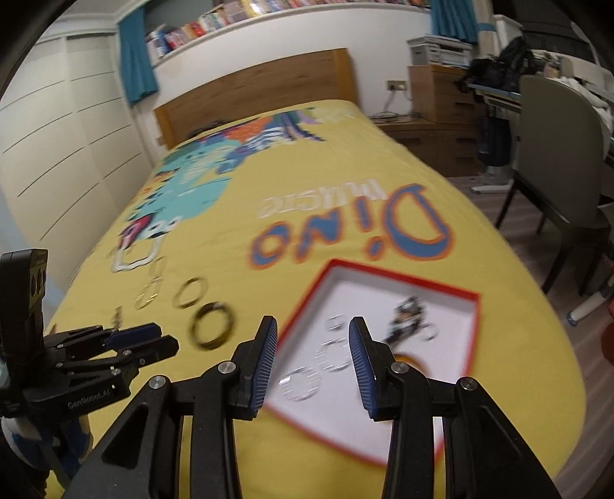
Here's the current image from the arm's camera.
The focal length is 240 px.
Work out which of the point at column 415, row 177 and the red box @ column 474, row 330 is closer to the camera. It looks like the red box @ column 474, row 330 is nearer.
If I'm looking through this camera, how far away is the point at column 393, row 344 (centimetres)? Maybe 24.9 centimeters.
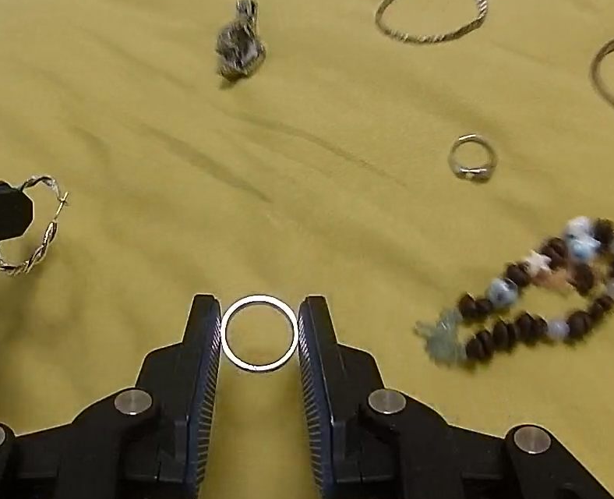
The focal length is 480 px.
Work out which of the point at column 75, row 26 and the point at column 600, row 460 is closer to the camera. It looks like the point at column 600, row 460 is nearer.
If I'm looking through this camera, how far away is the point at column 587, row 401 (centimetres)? Maybe 13.1 centimeters.
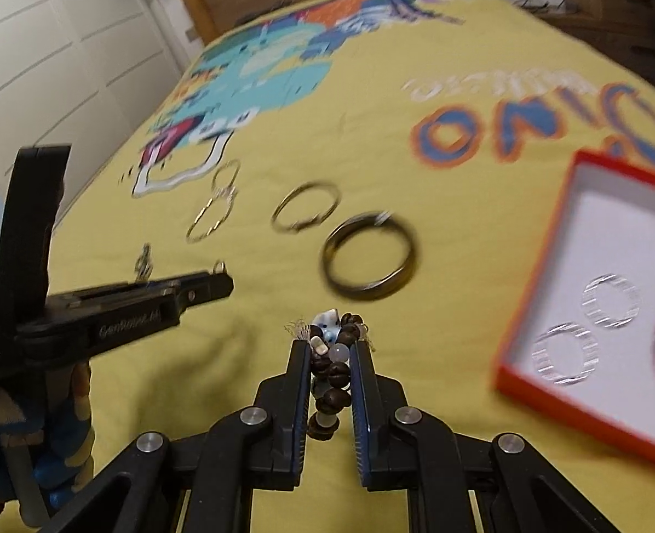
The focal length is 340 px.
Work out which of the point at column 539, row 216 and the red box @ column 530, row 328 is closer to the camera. It looks like the red box @ column 530, row 328 is nearer.
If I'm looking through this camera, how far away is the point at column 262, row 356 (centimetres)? Maybe 23.3 centimeters.
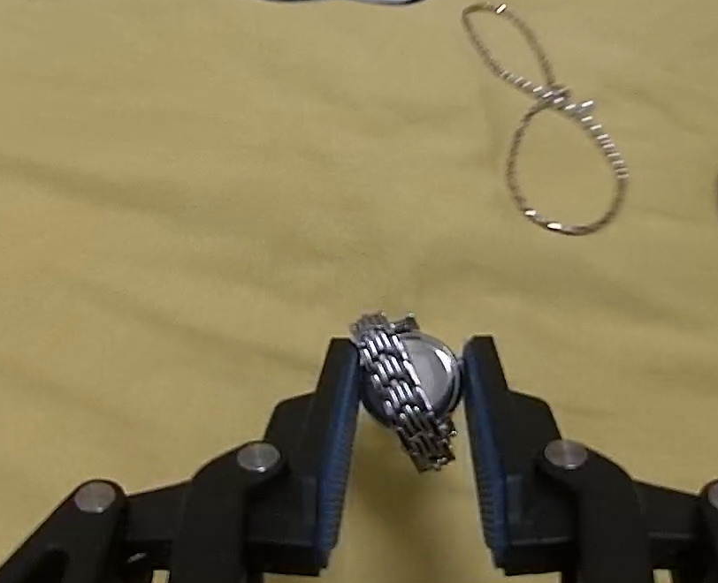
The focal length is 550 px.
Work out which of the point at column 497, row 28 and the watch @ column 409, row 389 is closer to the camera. It looks like the watch @ column 409, row 389 is nearer.
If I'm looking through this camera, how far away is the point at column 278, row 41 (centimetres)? Maybe 24.2 centimeters.
